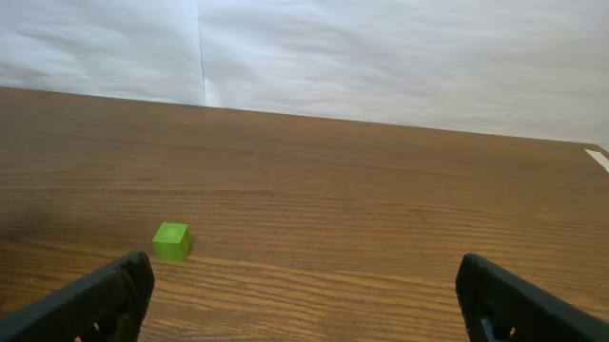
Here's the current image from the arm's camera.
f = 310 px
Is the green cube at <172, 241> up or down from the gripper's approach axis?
Down.

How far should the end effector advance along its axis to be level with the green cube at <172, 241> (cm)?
15.4 centimeters.

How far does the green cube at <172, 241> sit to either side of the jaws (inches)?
5.0 inches left.

